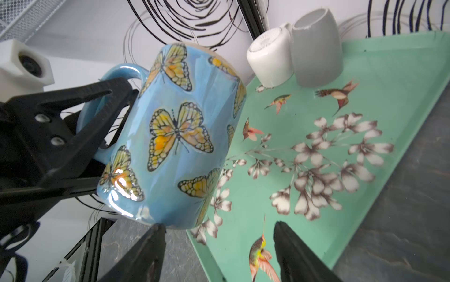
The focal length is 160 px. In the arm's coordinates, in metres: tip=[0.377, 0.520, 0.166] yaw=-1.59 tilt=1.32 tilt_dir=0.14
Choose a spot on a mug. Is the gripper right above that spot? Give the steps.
Mug: at (164, 160)
Going straight down, the gripper lands at: (287, 269)
Error right in the picture ≈ -0.012 m
Error up in the picture ≈ 0.028 m
Picture right, in the arm's axes = (cos(yaw), sin(yaw)) = (cos(-1.59), sin(-1.59)) = (-0.019, -1.000)
Picture up, in the arm's axes = (-sin(yaw), cos(yaw)) = (1.000, -0.019)
Move = error right × picture right + error up × picture up = -0.012 × (-0.019, -1.000) + 0.028 × (1.000, -0.019) = (0.028, 0.011) m
Goal = tip + move = (0.377, 0.520) + (0.028, 0.011) = (0.405, 0.531) m
Distance to move = √(0.028² + 0.011²) = 0.030 m
Lined up (within 0.02 m)? 0.030 ≥ 0.02, so no
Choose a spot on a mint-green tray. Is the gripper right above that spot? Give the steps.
Mint-green tray: at (399, 67)
Going straight down, the gripper lands at: (287, 269)
Error right in the picture ≈ 0.239 m
Error up in the picture ≈ 0.208 m
Picture right, in the arm's axes = (cos(yaw), sin(yaw)) = (cos(-1.59), sin(-1.59)) = (-0.019, -1.000)
Picture up, in the arm's axes = (-sin(yaw), cos(yaw)) = (1.000, -0.019)
Move = error right × picture right + error up × picture up = 0.239 × (-0.019, -1.000) + 0.208 × (1.000, -0.019) = (0.203, -0.243) m
Goal = tip + move = (0.377, 0.520) + (0.203, -0.243) = (0.580, 0.277) m
Distance to move = √(0.203² + (-0.243)²) = 0.317 m
Lined up (within 0.02 m)? 0.317 ≥ 0.02, so no
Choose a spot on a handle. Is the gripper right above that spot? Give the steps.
Handle: at (127, 71)
Going straight down, the gripper lands at: (287, 269)
Error right in the picture ≈ -0.037 m
Error up in the picture ≈ 0.100 m
Picture right, in the arm's axes = (cos(yaw), sin(yaw)) = (cos(-1.59), sin(-1.59)) = (-0.019, -1.000)
Picture up, in the arm's axes = (-sin(yaw), cos(yaw)) = (1.000, -0.019)
Move = error right × picture right + error up × picture up = -0.037 × (-0.019, -1.000) + 0.100 × (1.000, -0.019) = (0.101, 0.035) m
Goal = tip + move = (0.377, 0.520) + (0.101, 0.035) = (0.478, 0.555) m
Distance to move = √(0.101² + 0.035²) = 0.107 m
Lined up (within 0.02 m)? 0.107 ≥ 0.02, so no
